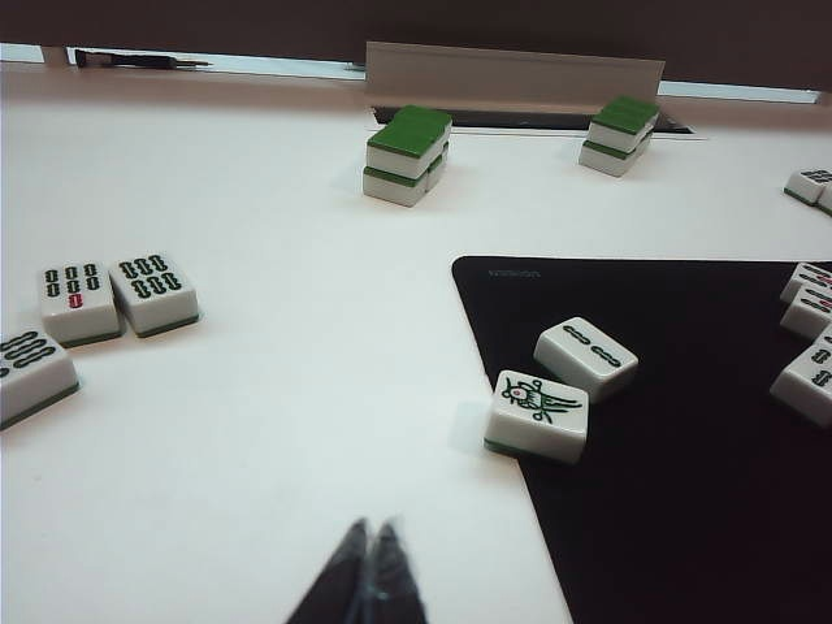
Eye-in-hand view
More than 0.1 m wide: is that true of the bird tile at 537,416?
no
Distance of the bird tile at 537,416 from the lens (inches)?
10.3 in, roughly.
